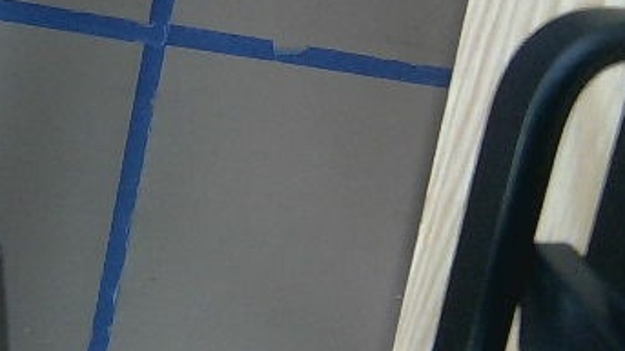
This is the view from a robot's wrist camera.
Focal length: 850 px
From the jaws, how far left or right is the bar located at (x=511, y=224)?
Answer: 3.8 centimetres right or so.
